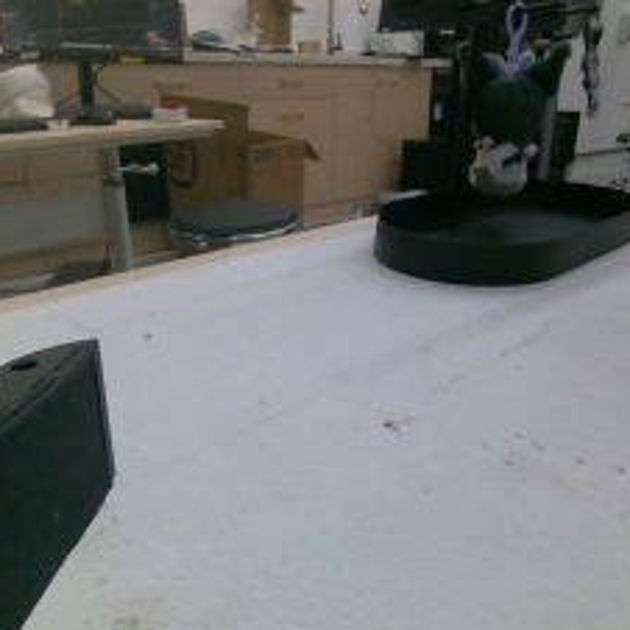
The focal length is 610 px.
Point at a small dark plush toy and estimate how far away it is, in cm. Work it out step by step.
Location: (519, 85)
Opposite edges: (480, 189), (527, 52)
Size in pixels = √((527 − 480)² + (189 − 52)²) = 145 px
True size ≈ 12.1 cm
Depth = focal length × true size / size in pixels = 610 × 12.1 / 145 = 50.9 cm
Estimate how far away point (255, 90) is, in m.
2.770
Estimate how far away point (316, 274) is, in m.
0.438
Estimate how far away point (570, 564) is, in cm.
18.2
